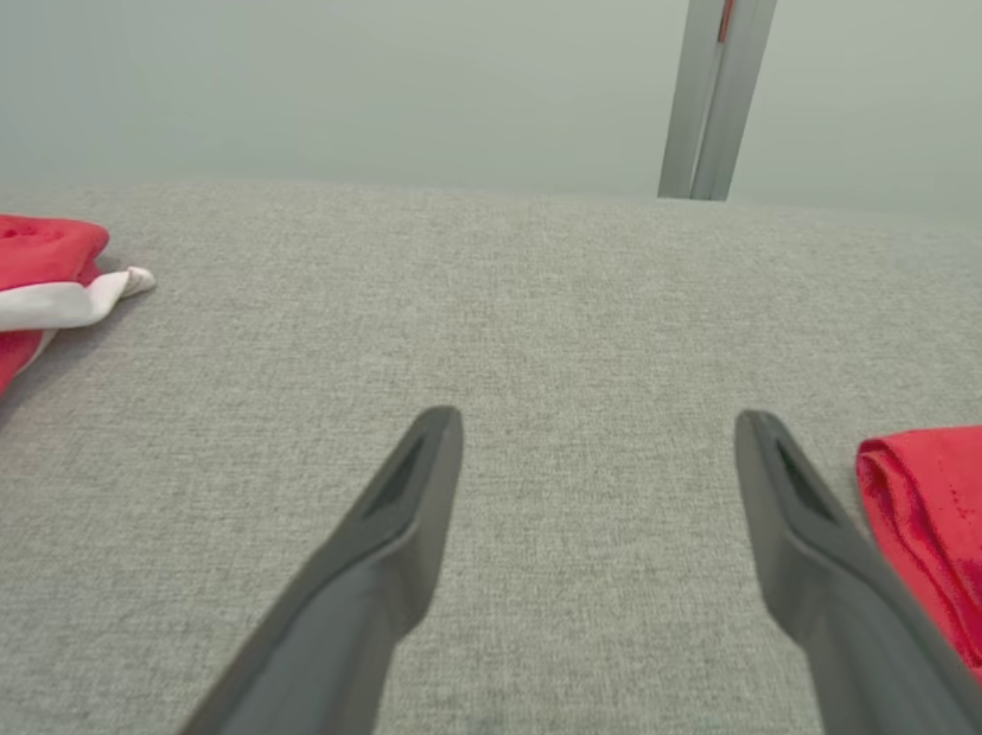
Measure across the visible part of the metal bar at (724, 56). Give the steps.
Actual size: about 7.5 cm
Edges: (682, 49), (760, 62)
Size in pixels = sqrt((760 - 682)^2 + (62 - 49)^2) = 79 px
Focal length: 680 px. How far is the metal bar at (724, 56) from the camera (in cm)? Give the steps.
Distance from the camera = focal length * actual size / size in pixels = 680 * 7.5 / 79 = 64.6 cm
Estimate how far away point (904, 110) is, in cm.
66.4
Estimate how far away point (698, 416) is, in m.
0.228
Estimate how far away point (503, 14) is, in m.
0.587
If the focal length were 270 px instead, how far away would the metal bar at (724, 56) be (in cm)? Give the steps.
Distance from the camera = focal length * actual size / size in pixels = 270 * 7.5 / 79 = 25.6 cm
